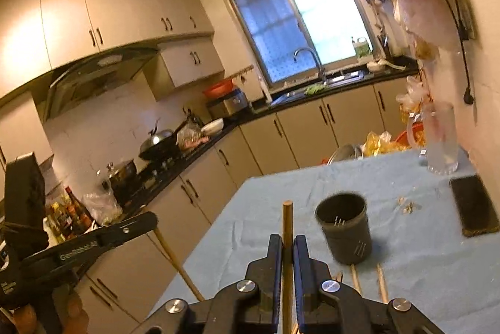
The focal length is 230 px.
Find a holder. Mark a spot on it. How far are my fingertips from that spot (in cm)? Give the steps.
Where the fingertips would meet: at (286, 244), depth ≈ 12.9 cm
Holder: at (344, 231), depth ≈ 31.4 cm
Ahead = object depth - fingertip depth = 31.4 - 12.9 = 18.5 cm
Right of the fingertips ≈ 8.4 cm
Down from the fingertips ≈ 3.5 cm
Total distance = sqrt(ahead^2 + right^2 + down^2) = sqrt(18.5^2 + 8.4^2 + 3.5^2) = 20.6 cm
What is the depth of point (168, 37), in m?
1.377
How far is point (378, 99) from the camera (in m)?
1.333
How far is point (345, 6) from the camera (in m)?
1.533
